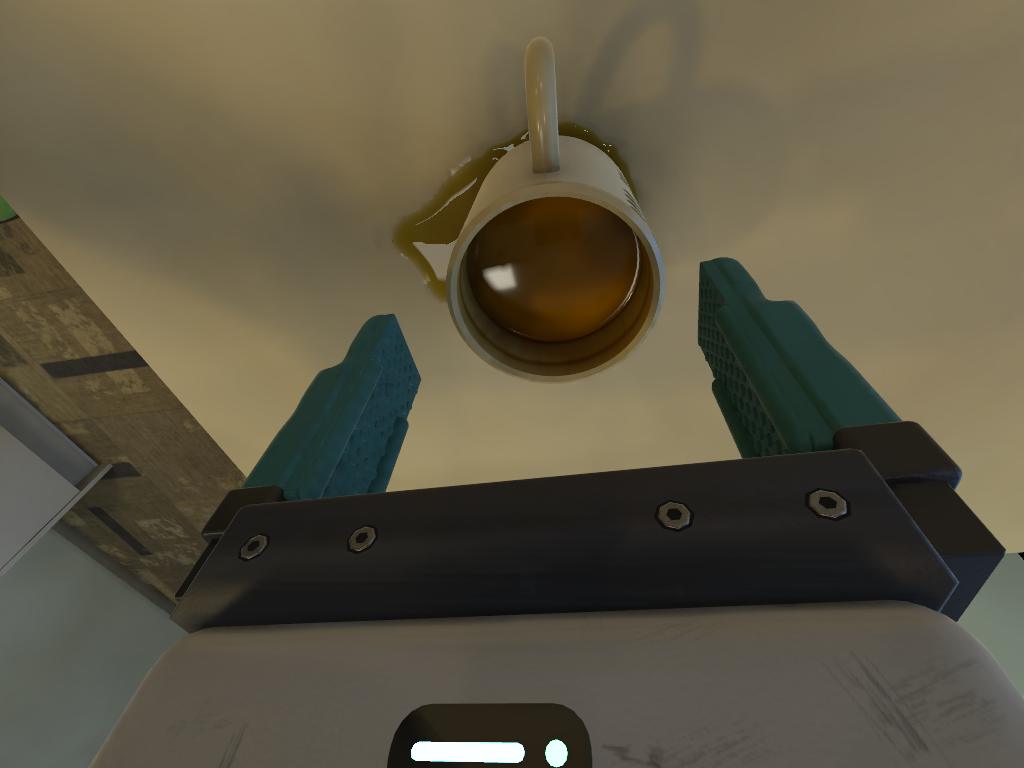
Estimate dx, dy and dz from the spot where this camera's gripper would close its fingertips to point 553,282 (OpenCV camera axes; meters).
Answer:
(0.007, -0.025, 0.047)

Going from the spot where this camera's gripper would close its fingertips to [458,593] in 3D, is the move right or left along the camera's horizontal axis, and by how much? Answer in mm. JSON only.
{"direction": "left", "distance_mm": 17}

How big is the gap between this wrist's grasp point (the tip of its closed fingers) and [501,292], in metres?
0.058

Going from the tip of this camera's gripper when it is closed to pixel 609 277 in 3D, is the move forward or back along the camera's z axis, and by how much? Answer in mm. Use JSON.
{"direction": "forward", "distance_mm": 44}

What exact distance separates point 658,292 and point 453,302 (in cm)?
7.5

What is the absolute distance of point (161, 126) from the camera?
239mm

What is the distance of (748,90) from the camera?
213 millimetres

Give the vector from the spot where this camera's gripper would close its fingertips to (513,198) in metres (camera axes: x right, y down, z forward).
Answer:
(-0.010, -0.041, -0.001)

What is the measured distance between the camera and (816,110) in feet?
0.708

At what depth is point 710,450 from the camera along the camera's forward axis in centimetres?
35.0

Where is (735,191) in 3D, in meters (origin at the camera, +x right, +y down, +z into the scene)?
(0.115, -0.099, 0.239)

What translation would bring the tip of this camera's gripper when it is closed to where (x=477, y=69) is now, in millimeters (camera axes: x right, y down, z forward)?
(-27, -127, 63)

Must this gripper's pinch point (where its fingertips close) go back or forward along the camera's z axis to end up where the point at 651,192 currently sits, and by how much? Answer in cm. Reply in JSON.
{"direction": "forward", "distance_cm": 9.0}

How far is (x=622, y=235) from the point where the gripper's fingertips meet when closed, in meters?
0.062

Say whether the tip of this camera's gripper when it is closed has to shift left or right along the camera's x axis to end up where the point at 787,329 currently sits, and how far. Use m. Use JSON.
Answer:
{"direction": "right", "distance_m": 0.048}

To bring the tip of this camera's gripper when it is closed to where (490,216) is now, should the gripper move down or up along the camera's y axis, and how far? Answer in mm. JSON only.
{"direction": "up", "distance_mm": 37}

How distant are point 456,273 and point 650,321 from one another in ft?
0.244

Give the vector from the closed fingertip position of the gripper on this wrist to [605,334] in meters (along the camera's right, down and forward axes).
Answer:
(0.030, -0.003, 0.051)

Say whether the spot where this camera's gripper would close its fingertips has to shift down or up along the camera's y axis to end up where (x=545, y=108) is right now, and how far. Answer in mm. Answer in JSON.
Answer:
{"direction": "up", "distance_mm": 68}

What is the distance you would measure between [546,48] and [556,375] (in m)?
0.113
